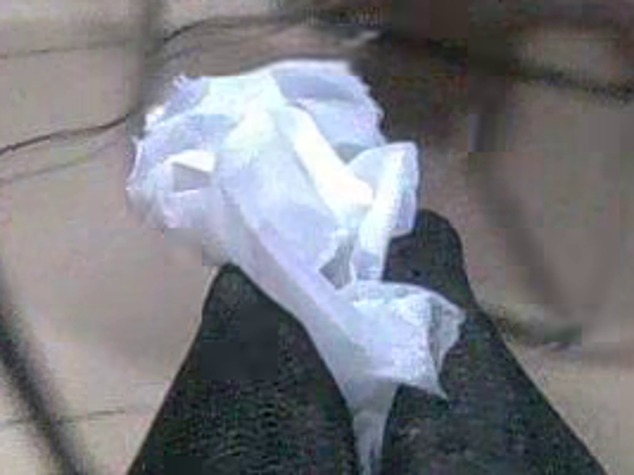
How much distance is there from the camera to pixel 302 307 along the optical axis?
0.073m

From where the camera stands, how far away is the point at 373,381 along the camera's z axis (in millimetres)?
70

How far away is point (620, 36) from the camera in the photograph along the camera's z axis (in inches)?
24.26

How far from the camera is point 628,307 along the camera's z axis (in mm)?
920
